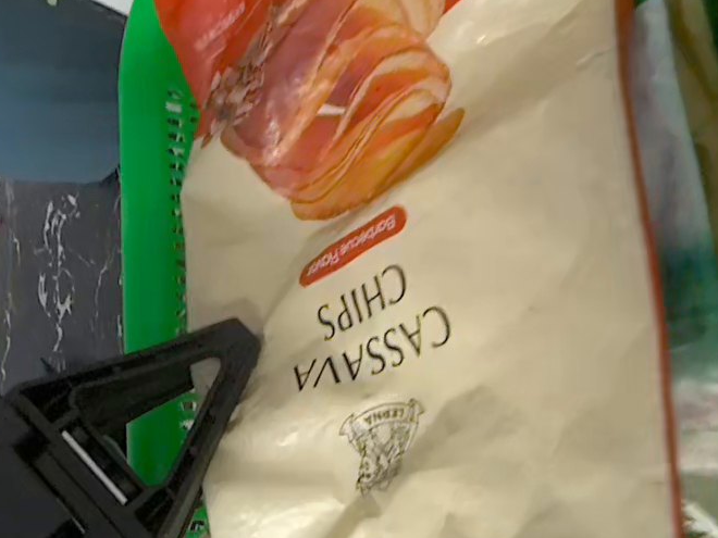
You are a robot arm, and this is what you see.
Which is at less depth: point column 498, row 121 or point column 310, row 240? Answer: point column 498, row 121
Would you say point column 400, row 465 sits under 40 centimetres away from the camera? Answer yes or no. Answer: yes
Which one is farther, camera-wise: point column 419, row 124 or point column 583, row 148? Answer: point column 419, row 124
camera to point column 311, row 476 distance pls
Use cm. Answer: around 23.5 centimetres
What's the z-distance of point column 207, row 373 from the camera (cm)? Answer: around 26.3 centimetres
What is the true 3D distance from point column 310, row 240 to point column 583, row 148 (cm)? Answer: around 10.6 centimetres
If you measured straight from point column 498, row 121 to point column 207, row 373 with a ruler, what would you get (cm)? Answer: around 13.1 centimetres
